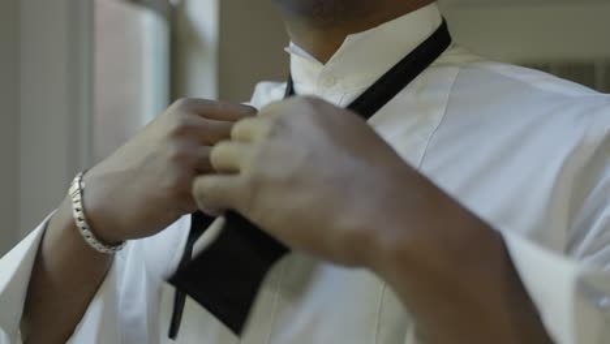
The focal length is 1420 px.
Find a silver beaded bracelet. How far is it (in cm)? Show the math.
Position in the image: (82, 219)
Edge pixels: (71, 184), (103, 253)
Apparent size = √((103 − 71)² + (253 − 184)²) = 76 px
Real size ≈ 6.9 cm
Depth = focal length × real size / apparent size = 1420 × 6.9 / 76 = 128.9 cm
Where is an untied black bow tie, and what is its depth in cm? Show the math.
Position in the image: (252, 245)
Edge pixels: (171, 336), (445, 24)
Apparent size = √((445 − 171)² + (336 − 24)²) = 415 px
Real size ≈ 33.4 cm
Depth = focal length × real size / apparent size = 1420 × 33.4 / 415 = 114.3 cm
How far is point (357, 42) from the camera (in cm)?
134.8
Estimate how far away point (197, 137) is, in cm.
120.4
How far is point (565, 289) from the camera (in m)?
1.008
